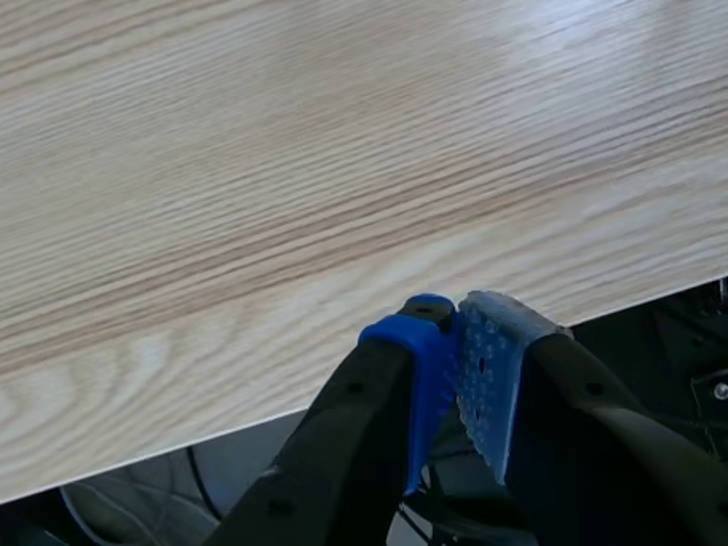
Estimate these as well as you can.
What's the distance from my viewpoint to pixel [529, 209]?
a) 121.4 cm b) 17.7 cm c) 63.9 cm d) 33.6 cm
b
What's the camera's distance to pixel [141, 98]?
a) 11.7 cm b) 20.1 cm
b
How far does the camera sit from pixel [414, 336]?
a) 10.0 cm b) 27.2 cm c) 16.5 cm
a
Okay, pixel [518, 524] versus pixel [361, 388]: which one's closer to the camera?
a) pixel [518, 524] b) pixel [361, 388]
b
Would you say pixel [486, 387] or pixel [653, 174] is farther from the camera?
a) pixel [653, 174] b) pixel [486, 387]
a
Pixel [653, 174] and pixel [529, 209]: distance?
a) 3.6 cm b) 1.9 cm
a
